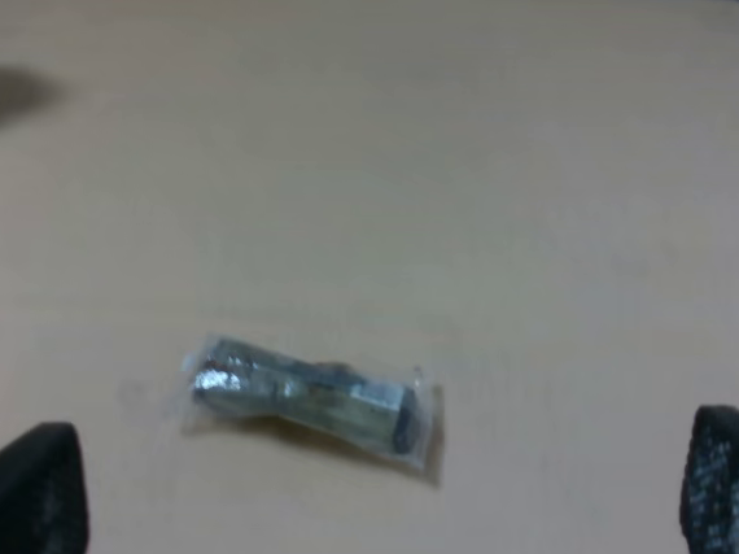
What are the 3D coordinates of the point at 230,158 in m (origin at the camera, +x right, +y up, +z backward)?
(-0.095, 0.080, -0.530)

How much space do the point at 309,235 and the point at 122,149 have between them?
149mm

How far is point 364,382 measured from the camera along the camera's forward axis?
0.390m

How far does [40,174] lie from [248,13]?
0.731 feet

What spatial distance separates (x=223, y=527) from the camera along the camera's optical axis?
1.222 feet

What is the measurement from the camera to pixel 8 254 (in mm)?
471

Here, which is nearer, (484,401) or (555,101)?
(484,401)

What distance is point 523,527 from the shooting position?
378mm

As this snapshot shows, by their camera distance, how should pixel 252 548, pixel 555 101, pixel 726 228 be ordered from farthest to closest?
1. pixel 555 101
2. pixel 726 228
3. pixel 252 548

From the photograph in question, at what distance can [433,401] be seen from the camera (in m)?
0.419

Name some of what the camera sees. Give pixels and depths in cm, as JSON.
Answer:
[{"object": "packet", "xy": [316, 398], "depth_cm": 37.8}]

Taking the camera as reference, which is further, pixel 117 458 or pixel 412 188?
pixel 412 188

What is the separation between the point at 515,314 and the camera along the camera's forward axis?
457 mm

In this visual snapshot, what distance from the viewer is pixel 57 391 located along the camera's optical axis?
1.361ft

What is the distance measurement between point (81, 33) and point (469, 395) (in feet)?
1.381

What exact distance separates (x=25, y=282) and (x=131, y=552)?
7.14 inches

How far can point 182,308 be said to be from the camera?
451 millimetres

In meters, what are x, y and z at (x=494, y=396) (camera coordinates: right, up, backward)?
(0.067, -0.064, -0.422)
